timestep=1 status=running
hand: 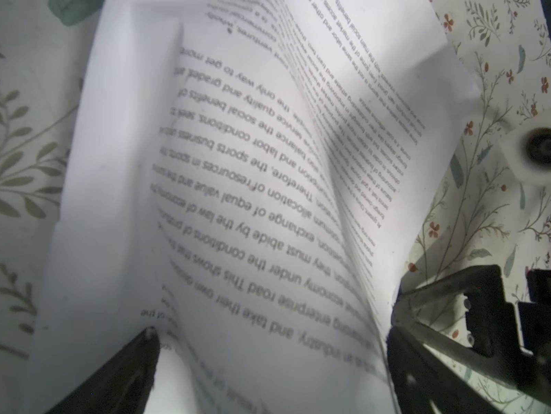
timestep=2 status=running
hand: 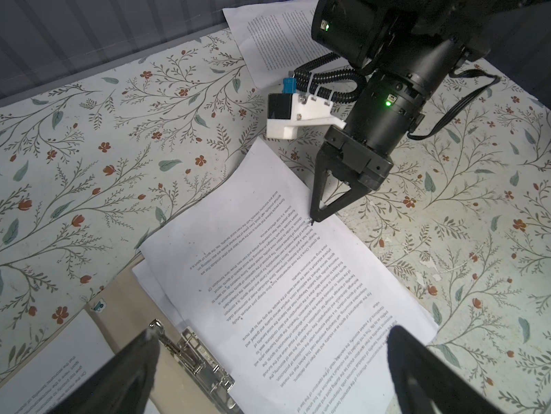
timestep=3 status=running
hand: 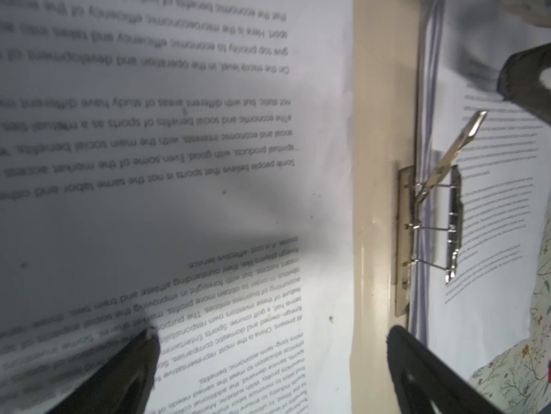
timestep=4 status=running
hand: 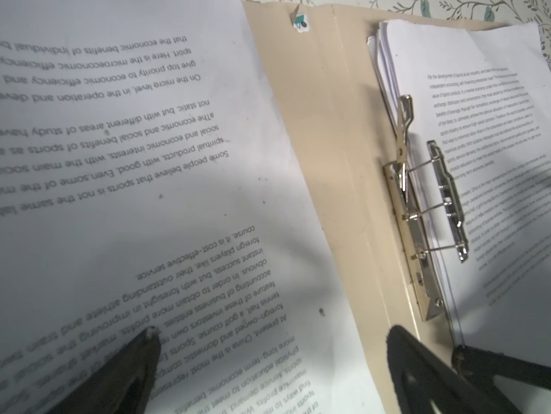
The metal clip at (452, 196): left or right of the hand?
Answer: right
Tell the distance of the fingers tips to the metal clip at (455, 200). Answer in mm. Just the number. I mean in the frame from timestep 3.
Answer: 168
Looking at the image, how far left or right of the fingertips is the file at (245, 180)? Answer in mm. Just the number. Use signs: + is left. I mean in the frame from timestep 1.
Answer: 8
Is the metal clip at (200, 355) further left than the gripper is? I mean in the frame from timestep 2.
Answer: yes
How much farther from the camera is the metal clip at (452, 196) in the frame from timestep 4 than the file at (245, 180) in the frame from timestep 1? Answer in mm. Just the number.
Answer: 83
